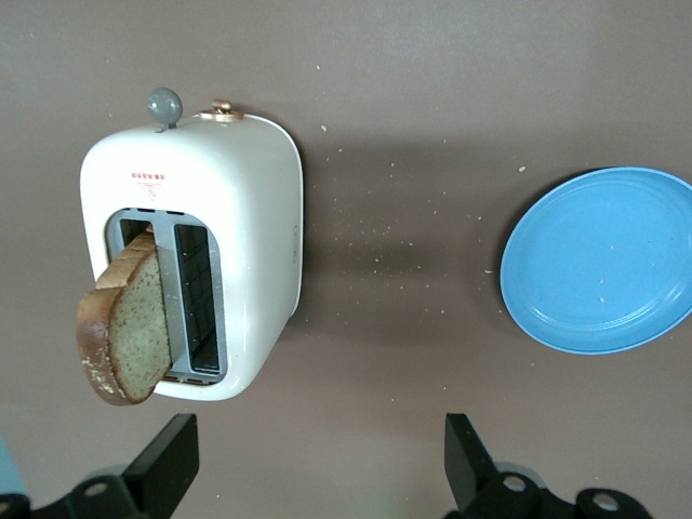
How far is the toaster at <233, 227> from me, looking through this camera?
Options: 28.9 centimetres | 10.3 centimetres | 14.6 centimetres | 20.5 centimetres
28.9 centimetres
Tell me how far into the scene the surface at <96, 334> sits, measured from the camera.
Options: 43.2 centimetres | 8.7 centimetres | 14.9 centimetres | 25.3 centimetres
25.3 centimetres
How far is it from the surface at <118, 303> over to the toaster at <233, 227>?
Options: 30.9 centimetres | 16.3 centimetres | 58.5 centimetres | 8.6 centimetres
8.6 centimetres
At what distance from the camera does the surface at <657, 308> appear?
Options: 42.8 centimetres | 26.0 centimetres
42.8 centimetres
The surface at <118, 303> — depth?
Options: 26.2 centimetres | 4.8 centimetres | 8.4 centimetres | 14.9 centimetres
26.2 centimetres
